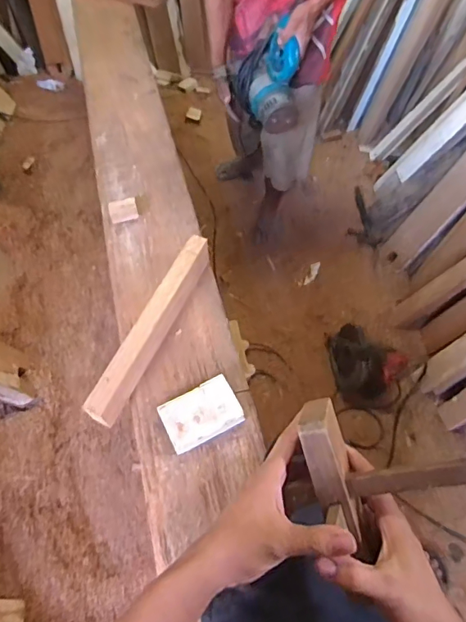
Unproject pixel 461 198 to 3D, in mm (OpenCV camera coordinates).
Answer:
(778, -387, 1556)

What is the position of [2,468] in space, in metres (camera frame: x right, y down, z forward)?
(-0.547, 0.368, 1.101)

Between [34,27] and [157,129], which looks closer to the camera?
[157,129]

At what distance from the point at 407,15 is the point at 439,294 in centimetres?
126.5

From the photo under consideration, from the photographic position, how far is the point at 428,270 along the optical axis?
165.2 centimetres

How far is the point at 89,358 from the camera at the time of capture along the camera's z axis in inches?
50.09

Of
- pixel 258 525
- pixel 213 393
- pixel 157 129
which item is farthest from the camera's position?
pixel 157 129

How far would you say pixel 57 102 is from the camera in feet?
7.35

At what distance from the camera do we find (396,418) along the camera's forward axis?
55.72 inches

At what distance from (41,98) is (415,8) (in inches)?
71.65

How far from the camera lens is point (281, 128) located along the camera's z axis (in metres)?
1.27

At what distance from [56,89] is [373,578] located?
249.9 centimetres

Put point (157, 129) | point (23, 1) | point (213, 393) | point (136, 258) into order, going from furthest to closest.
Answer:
1. point (23, 1)
2. point (157, 129)
3. point (136, 258)
4. point (213, 393)

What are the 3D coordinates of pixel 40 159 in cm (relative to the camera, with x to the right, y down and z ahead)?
(-81.3, -64.1, 186.3)

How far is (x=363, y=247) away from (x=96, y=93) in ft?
3.63

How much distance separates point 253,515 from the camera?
437 mm

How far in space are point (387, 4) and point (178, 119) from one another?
105.1cm

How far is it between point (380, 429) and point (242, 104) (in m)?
1.05

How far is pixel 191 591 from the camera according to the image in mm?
421

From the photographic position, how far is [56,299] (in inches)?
55.01

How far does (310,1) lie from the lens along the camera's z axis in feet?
3.51

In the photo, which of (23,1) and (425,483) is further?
(23,1)

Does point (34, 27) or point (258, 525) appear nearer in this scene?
point (258, 525)
